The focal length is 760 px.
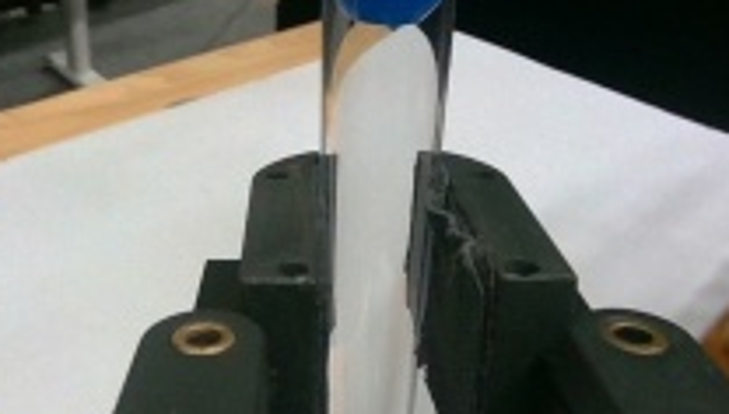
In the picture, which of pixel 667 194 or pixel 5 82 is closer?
pixel 667 194

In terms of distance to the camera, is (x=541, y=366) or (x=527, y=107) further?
(x=527, y=107)

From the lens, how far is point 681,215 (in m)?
0.460

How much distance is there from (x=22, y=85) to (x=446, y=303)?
1966 millimetres

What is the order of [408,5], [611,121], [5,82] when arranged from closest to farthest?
[408,5], [611,121], [5,82]

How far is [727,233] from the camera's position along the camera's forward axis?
448mm

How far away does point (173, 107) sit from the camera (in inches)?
21.38

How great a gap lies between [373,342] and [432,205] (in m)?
0.018

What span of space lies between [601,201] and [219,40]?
1.871 m

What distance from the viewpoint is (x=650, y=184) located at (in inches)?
19.20

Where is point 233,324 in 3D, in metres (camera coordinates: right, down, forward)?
(-0.013, 0.011, 0.072)

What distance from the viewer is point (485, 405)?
0.257 feet

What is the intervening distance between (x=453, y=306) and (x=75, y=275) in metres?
0.305

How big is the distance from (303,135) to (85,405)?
246 millimetres

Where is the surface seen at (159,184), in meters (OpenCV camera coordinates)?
(-0.117, -0.013, 0.423)

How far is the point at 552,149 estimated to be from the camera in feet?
1.681

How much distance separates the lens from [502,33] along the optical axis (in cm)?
128.3

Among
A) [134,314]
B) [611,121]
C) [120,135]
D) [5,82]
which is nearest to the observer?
[134,314]

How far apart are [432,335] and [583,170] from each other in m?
0.424

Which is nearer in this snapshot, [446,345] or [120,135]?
[446,345]

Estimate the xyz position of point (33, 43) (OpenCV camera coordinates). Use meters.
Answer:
(-0.921, -0.453, 2.029)

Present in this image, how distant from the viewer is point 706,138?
1.811 ft

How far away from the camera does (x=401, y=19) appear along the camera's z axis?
0.068 m
